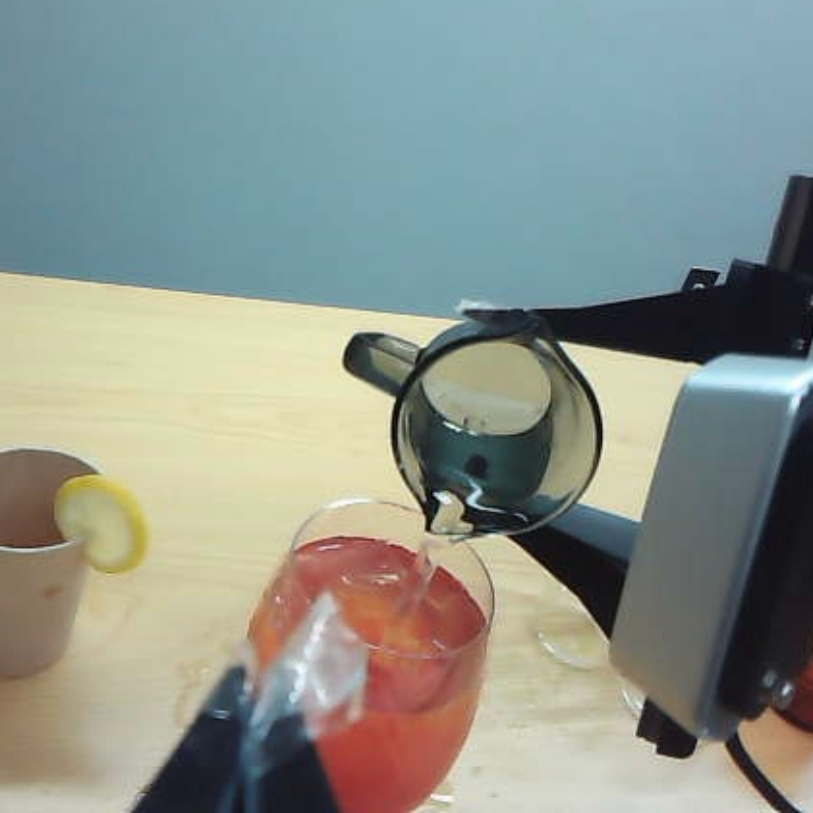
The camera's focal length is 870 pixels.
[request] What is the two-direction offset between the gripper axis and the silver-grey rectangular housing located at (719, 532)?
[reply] right by 7.8 centimetres / down by 2.8 centimetres
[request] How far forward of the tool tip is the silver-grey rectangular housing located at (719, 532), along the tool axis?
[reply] 6.2 centimetres
